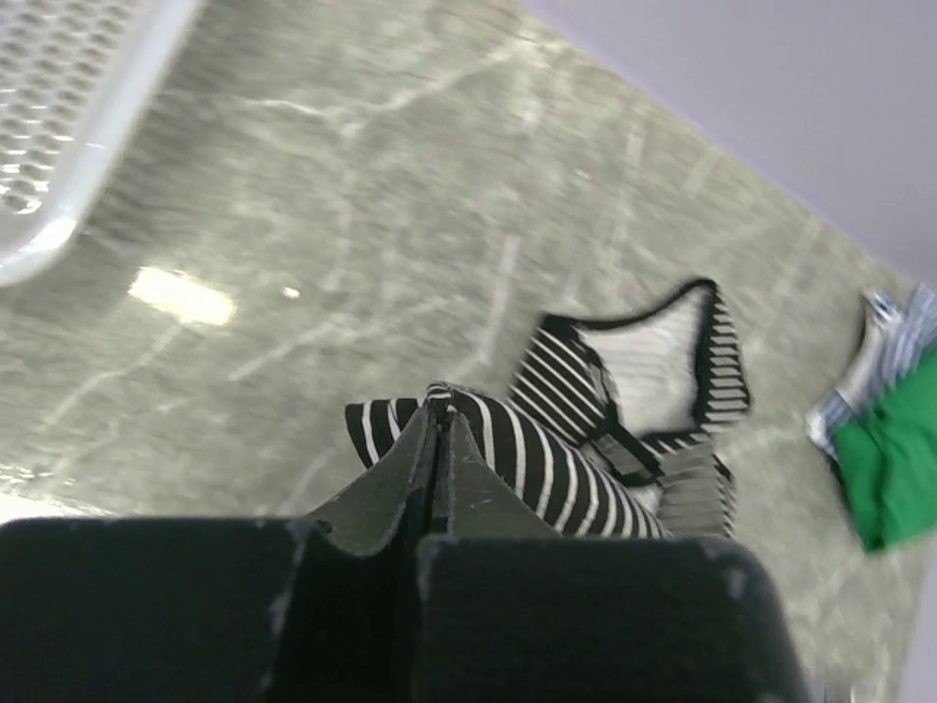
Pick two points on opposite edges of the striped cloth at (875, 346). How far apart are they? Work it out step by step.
Physical size ~ 18.7 cm
Edges: (806, 427), (925, 288)
Apparent size = sqrt((925 - 806)**2 + (427 - 288)**2) = 183 px
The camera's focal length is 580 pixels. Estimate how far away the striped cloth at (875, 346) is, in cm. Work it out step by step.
Distance from the camera = focal length * physical size / apparent size = 580 * 18.7 / 183 = 59.3 cm
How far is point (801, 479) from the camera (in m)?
0.578
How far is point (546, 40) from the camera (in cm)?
44.9
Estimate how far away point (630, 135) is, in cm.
48.3
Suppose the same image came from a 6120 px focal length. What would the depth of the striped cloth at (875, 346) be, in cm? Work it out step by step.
Distance from the camera = focal length * physical size / apparent size = 6120 * 18.7 / 183 = 625.4 cm
